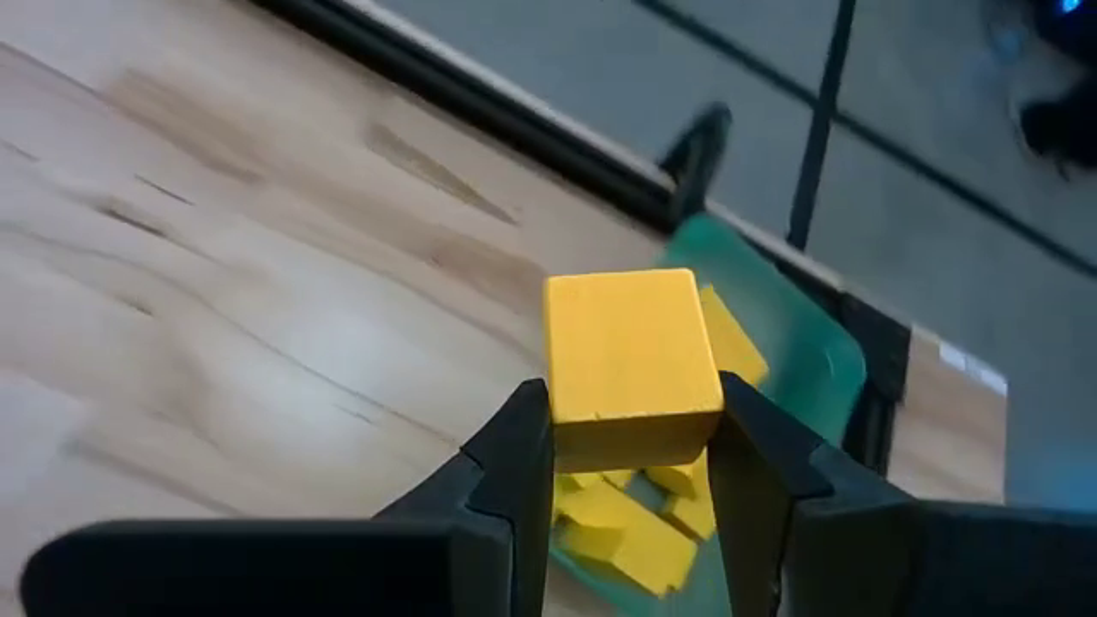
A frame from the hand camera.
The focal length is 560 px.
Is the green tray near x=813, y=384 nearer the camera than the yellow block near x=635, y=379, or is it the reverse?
the yellow block
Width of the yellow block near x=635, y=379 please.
2.9 cm
